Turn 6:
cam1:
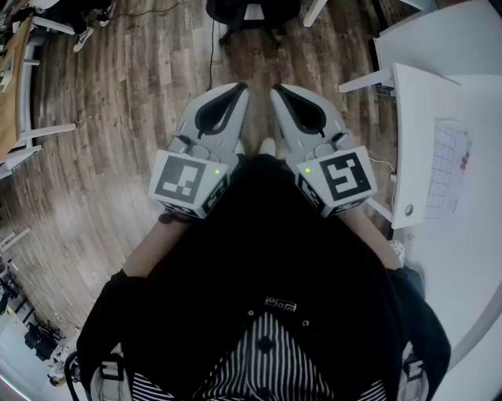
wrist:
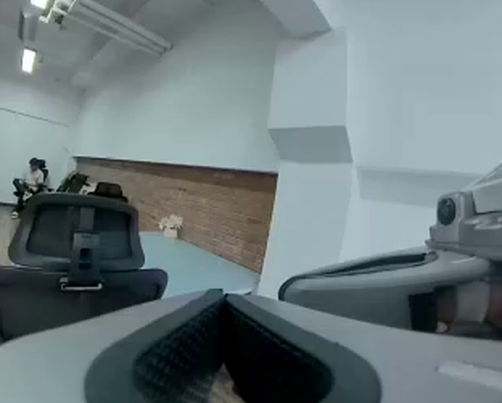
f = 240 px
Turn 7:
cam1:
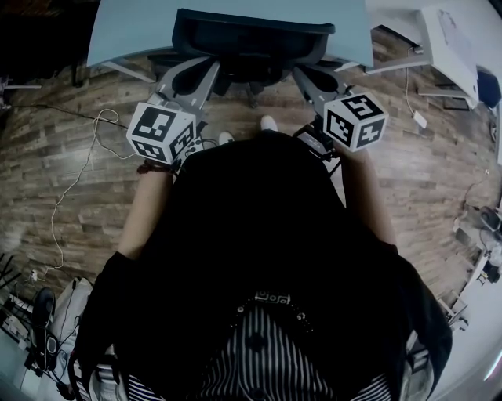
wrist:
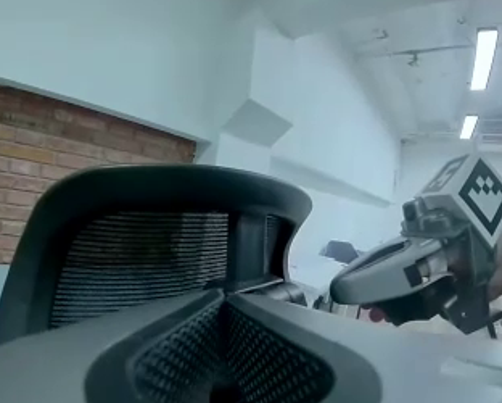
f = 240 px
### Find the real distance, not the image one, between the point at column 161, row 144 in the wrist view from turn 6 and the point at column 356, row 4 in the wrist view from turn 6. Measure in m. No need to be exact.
My estimate is 2.0 m.

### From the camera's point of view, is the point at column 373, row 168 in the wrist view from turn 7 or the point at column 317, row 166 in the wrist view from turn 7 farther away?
The point at column 373, row 168 in the wrist view from turn 7, I'd say.

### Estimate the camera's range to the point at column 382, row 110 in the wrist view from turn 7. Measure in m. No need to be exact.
The depth is 3.2 m.

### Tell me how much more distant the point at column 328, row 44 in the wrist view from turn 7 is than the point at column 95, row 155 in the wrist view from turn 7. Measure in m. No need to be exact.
1.1 m, approximately.

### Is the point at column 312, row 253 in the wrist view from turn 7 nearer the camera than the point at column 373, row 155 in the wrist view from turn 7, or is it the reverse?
The point at column 312, row 253 in the wrist view from turn 7 is nearer the lens.

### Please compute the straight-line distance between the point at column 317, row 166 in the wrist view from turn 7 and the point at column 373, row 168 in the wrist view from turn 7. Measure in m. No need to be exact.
That's roughly 1.5 m.

